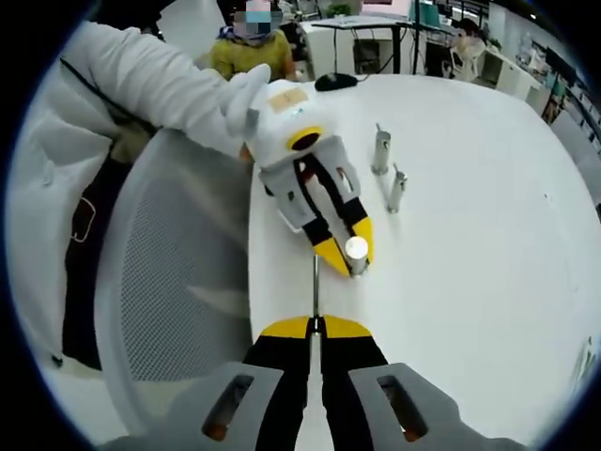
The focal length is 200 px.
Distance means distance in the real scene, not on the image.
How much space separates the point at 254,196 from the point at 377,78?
0.470 m

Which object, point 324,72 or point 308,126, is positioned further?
point 324,72

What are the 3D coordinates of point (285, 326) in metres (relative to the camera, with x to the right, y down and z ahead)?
(-0.012, 0.048, 0.090)

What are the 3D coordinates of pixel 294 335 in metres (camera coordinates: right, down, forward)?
(-0.007, 0.048, 0.081)

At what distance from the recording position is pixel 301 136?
0.123 meters

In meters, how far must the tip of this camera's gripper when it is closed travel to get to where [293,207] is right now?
0.099

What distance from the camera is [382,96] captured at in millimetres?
360

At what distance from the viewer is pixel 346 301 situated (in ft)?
0.654

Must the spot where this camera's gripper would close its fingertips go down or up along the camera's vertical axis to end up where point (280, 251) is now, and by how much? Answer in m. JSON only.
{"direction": "up", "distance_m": 0.035}

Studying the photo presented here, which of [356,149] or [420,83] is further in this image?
[420,83]

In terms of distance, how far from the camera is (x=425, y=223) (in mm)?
219

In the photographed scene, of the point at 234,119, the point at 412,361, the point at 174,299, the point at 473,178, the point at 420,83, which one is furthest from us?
the point at 420,83

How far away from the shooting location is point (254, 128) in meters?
0.121

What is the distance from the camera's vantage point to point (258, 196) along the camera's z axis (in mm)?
284

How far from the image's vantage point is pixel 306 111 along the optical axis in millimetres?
111

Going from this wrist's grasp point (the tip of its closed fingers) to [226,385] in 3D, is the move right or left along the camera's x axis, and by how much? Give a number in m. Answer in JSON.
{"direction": "left", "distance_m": 0.029}

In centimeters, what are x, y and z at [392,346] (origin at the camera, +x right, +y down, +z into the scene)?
(8.5, 12.2, 16.8)

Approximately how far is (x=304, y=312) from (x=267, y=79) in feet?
0.721

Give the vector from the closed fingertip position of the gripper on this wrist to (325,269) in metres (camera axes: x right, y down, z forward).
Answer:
(0.014, -0.017, 0.094)

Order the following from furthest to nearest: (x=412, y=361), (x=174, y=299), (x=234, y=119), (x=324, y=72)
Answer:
(x=324, y=72), (x=174, y=299), (x=412, y=361), (x=234, y=119)

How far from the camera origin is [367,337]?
77mm

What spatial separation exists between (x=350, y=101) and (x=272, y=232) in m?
0.330

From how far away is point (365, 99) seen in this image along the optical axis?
361mm

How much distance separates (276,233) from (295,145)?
5.58 inches

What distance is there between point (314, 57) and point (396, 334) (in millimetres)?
2106

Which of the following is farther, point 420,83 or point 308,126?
point 420,83

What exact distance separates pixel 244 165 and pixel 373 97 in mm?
319
